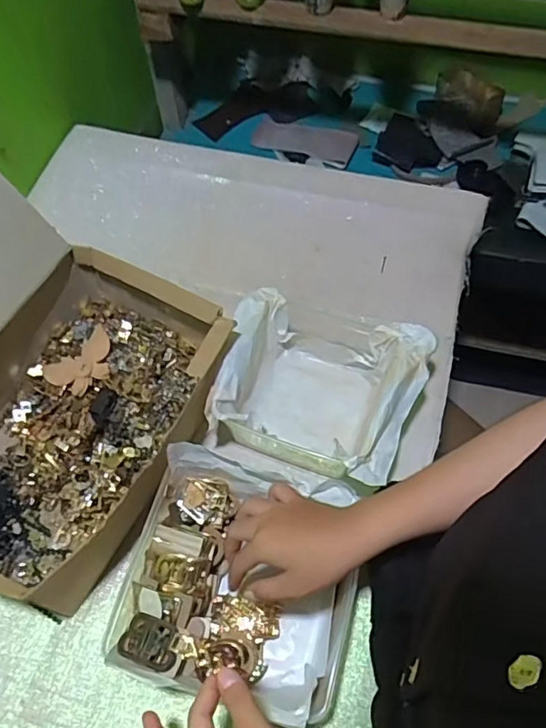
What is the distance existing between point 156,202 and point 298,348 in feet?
0.997

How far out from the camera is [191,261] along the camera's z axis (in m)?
0.740

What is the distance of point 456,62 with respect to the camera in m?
1.044

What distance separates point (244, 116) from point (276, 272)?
479 mm

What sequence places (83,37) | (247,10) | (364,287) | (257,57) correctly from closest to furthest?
(364,287), (247,10), (83,37), (257,57)

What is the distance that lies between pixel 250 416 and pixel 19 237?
28.3cm

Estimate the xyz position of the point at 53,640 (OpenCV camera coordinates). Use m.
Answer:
(-0.207, 0.261, 0.475)

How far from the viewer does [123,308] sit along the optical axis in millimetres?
640

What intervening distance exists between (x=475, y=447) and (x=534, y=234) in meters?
0.622

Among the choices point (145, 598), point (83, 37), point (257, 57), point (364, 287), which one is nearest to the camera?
point (145, 598)

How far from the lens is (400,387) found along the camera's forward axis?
0.530m

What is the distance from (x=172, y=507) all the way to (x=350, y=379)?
0.254 m

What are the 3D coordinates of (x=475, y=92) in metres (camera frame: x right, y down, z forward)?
(0.362, -0.473, 1.034)

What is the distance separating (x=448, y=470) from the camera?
0.395 m

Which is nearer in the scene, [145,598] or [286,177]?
[145,598]

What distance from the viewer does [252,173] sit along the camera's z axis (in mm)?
782

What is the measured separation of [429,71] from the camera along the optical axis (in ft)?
3.484

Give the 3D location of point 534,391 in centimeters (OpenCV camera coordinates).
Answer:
(69.0, 8.1, 140.2)

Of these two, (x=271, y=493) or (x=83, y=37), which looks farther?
(x=83, y=37)

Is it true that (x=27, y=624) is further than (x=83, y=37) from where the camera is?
No

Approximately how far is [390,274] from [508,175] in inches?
15.71

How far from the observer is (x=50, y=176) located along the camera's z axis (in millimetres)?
798

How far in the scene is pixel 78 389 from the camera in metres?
0.582
